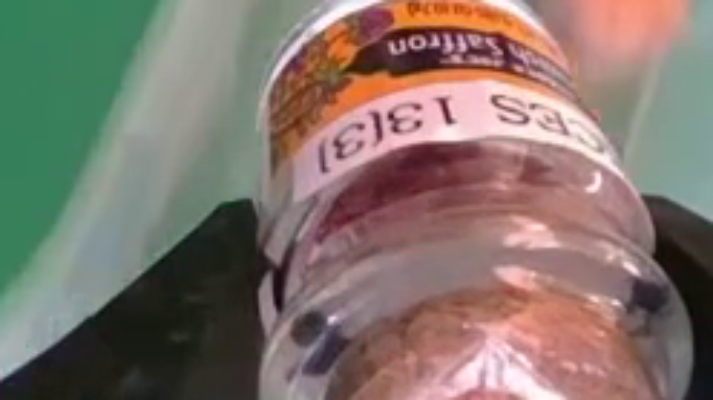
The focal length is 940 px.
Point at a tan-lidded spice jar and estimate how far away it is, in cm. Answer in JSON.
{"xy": [478, 346], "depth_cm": 7.5}
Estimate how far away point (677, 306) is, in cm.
8.2
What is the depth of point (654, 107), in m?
0.277
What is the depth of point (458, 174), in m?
0.083
